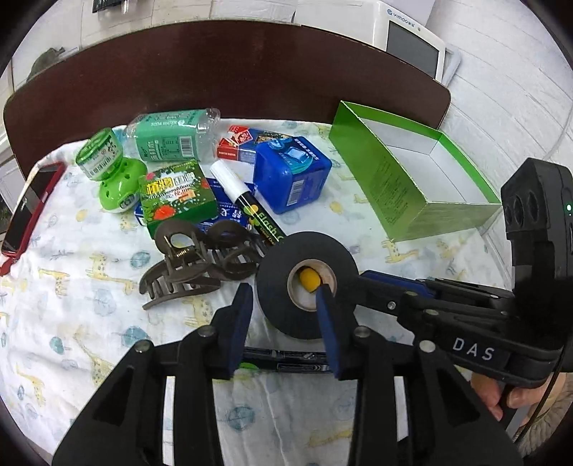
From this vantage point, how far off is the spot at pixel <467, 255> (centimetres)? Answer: 24 centimetres
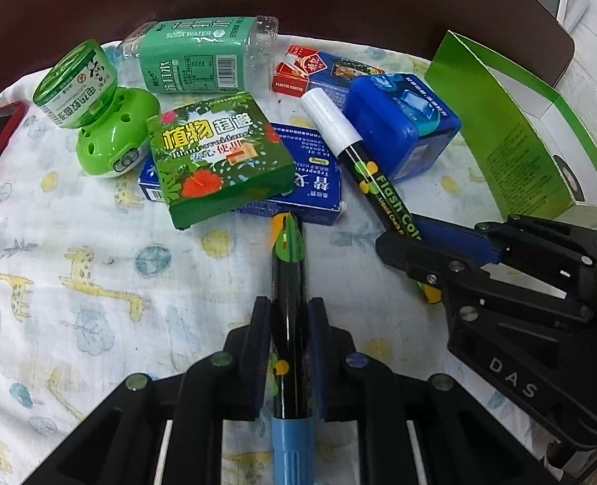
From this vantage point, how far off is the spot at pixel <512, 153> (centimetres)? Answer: 16 centimetres
